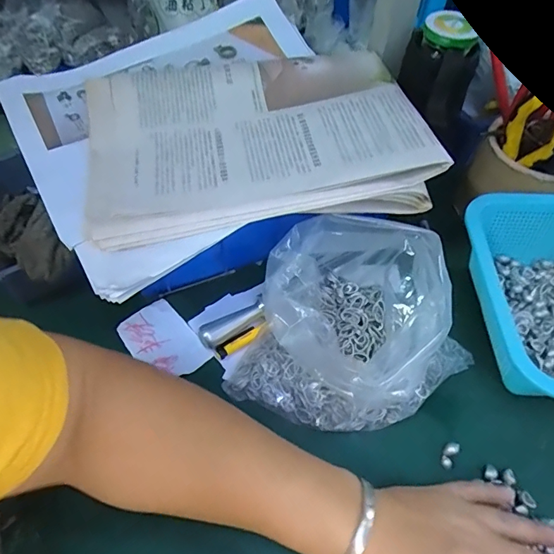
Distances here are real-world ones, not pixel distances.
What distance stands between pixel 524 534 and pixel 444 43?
1.250 ft

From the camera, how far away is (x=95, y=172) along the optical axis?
1.233 feet

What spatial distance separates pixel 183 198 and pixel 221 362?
13.9cm

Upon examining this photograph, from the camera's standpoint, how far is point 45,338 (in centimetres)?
24.1

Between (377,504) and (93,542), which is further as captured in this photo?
(93,542)

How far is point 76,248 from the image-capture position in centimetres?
32.9

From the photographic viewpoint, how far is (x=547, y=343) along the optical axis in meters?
0.395

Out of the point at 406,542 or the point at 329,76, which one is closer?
the point at 406,542

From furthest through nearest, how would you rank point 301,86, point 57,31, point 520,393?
point 57,31 → point 301,86 → point 520,393

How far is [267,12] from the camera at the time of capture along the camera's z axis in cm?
46.9

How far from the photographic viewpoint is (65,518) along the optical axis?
0.310 metres

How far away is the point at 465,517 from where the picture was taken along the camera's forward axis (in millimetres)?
289

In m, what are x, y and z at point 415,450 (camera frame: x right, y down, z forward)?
(0.109, 0.137, 0.354)

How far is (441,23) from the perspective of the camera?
0.388m

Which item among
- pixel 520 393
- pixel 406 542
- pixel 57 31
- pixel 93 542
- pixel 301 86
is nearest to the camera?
pixel 406 542

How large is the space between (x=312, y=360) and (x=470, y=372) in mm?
142

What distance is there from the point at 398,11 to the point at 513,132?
153mm

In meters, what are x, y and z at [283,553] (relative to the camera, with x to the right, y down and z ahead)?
(0.004, 0.186, 0.303)

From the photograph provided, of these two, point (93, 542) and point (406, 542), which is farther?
point (93, 542)

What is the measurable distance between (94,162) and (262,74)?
0.175 m

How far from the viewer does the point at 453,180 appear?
0.506 metres

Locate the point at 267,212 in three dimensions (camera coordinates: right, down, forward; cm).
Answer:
(-0.7, -4.9, 34.1)

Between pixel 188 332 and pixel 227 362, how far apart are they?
4.4cm
